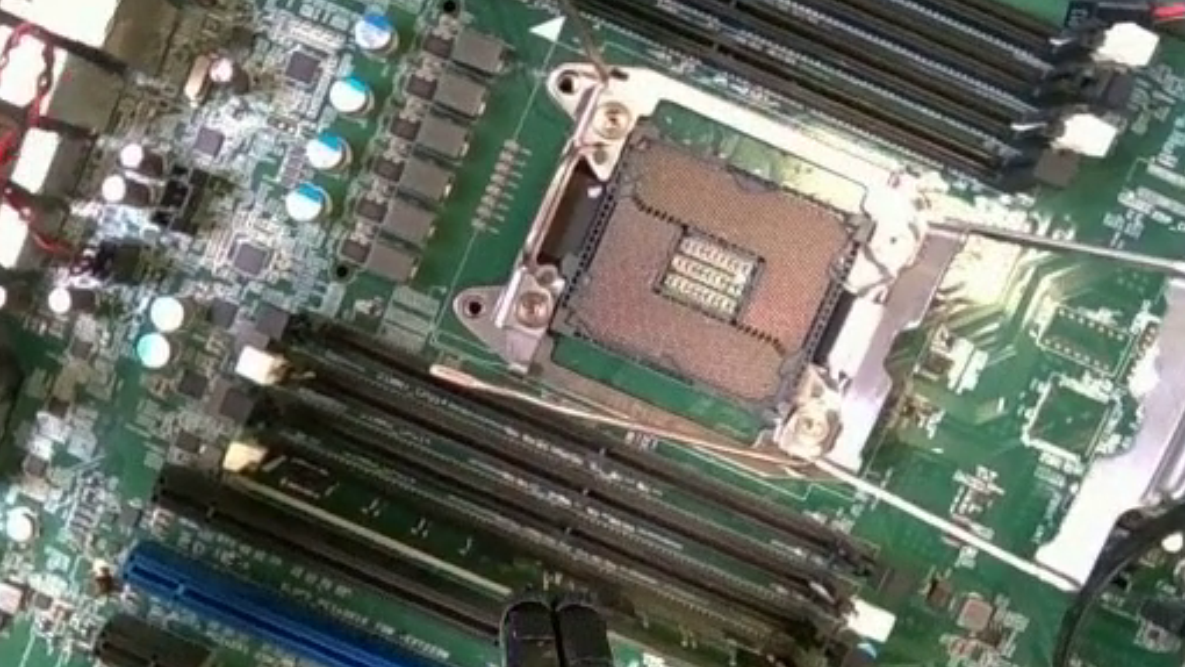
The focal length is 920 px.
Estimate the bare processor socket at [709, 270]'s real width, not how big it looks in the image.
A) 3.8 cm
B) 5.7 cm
B)
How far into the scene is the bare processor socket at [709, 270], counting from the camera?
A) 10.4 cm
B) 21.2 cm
B)
